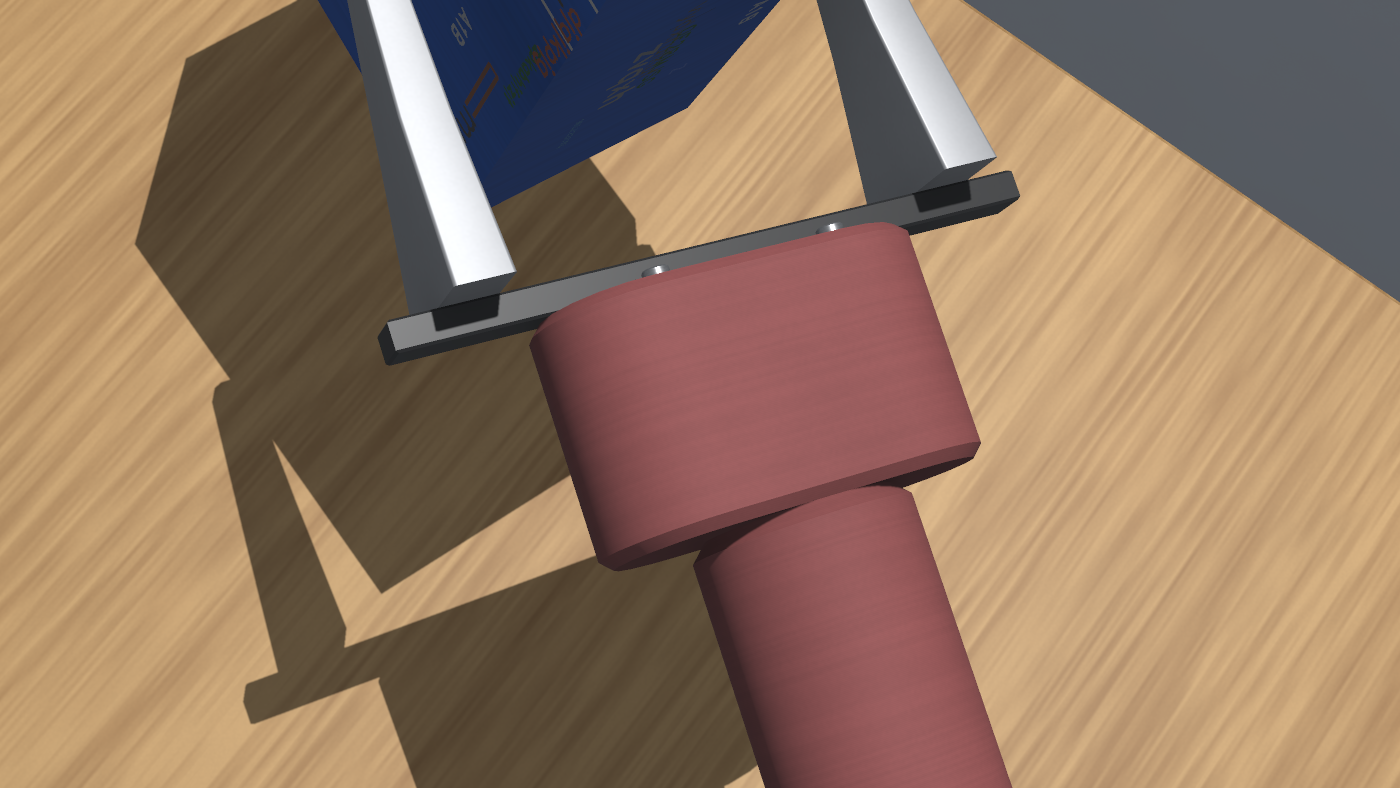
Along the depth axis, the surface at 17,219 lies beyond the surface at 881,453 by 14 cm.
The distance from the surface at 17,219 to the surface at 183,357 is 5 cm.
Looking through the camera, the surface at 395,123 is about 37 cm away.
Looking through the camera, the surface at 1351,58 is about 85 cm away.
The distance from the camera to the surface at 965,600 is 50 cm.
Measured from the camera, the surface at 639,367 is 36 cm away.
In camera coordinates, the surface at 183,357 has a depth of 50 cm.
